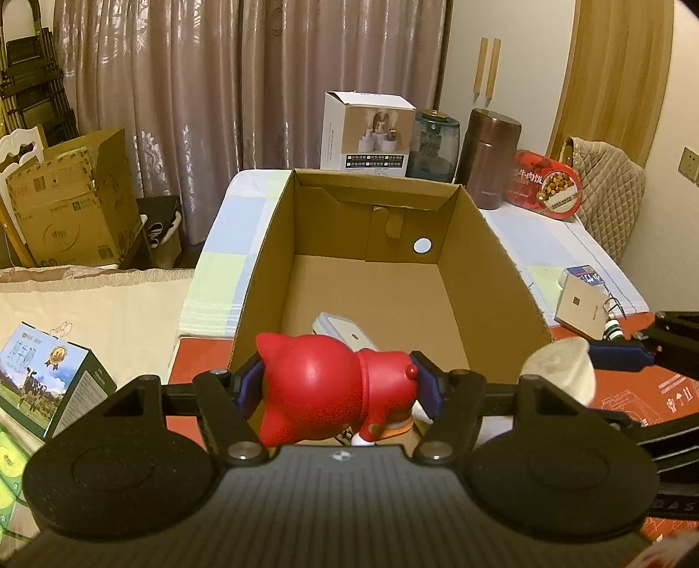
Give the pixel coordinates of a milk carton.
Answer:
(48, 380)

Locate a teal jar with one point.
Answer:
(435, 147)

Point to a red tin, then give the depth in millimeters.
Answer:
[546, 184], 608 millimeters

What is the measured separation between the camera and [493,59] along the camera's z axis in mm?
817

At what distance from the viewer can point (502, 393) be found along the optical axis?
87 mm

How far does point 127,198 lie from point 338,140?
0.850m

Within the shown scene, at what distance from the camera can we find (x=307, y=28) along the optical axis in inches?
43.24

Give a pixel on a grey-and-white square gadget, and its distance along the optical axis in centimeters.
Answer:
[347,330], 29.8 centimeters

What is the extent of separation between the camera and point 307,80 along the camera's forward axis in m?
1.267

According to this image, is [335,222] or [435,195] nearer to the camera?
[435,195]

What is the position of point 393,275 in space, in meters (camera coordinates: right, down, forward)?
(0.071, -0.002, 0.438)

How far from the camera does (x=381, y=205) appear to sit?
0.397 m

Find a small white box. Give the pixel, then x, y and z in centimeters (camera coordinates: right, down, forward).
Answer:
[581,306], at (35.5, 4.3, 38.3)

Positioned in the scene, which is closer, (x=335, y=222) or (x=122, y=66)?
(x=335, y=222)

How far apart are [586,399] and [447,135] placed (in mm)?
545

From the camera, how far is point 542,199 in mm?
625

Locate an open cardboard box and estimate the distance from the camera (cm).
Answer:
[489, 245], 30.3 cm

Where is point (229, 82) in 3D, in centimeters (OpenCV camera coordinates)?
(-49.0, -85.1, 118.3)

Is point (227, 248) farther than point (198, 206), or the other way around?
point (198, 206)

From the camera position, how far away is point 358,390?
0.119m

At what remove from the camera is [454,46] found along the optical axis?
1063 mm

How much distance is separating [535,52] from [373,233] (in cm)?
78.5

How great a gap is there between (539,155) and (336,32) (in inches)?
40.25
